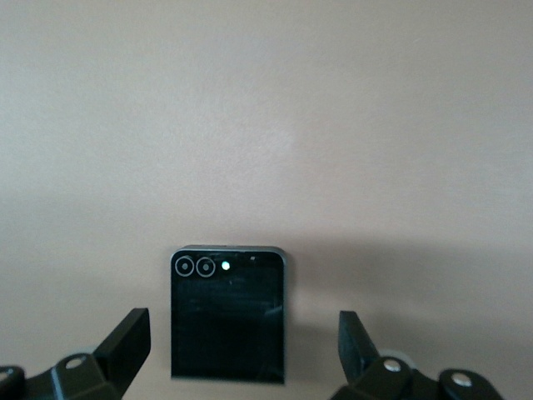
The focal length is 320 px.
[request] How far from the tips of my gripper is the small black flip phone at [226, 317]?
[reply] 3.5 cm
